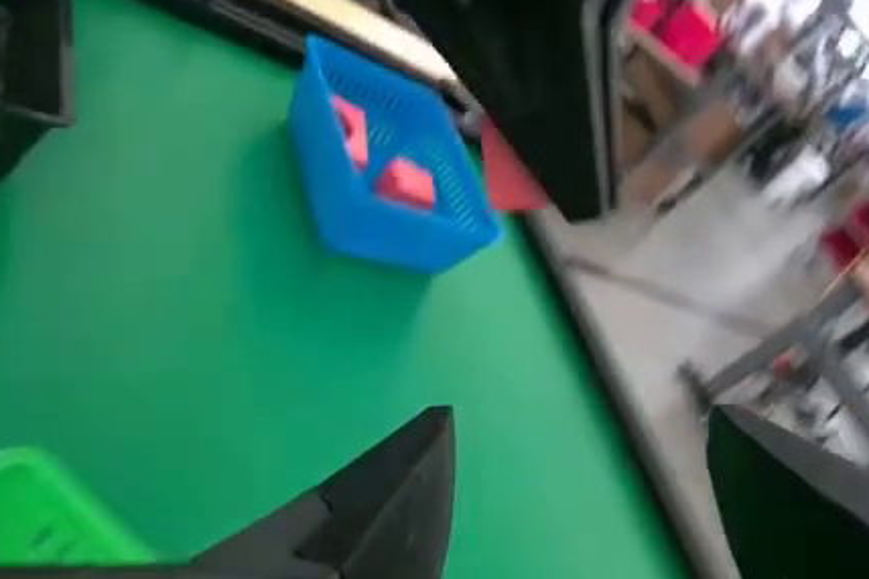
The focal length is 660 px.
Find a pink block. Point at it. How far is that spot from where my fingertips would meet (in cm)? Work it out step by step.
Where the fingertips would meet: pixel (580, 429), depth: about 10.9 cm
Pink block: pixel (403, 185), depth: about 41.1 cm
Ahead = object depth - fingertip depth = 41.1 - 10.9 = 30.2 cm
Right of the fingertips: about -8.2 cm
Down from the fingertips: about -10.1 cm
Distance = sqrt(ahead^2 + right^2 + down^2) = sqrt(30.2^2 + (-8.2)^2 + (-10.1)^2) = 32.9 cm
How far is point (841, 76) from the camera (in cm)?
311.7
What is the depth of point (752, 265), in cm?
346.7
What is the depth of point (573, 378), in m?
0.484
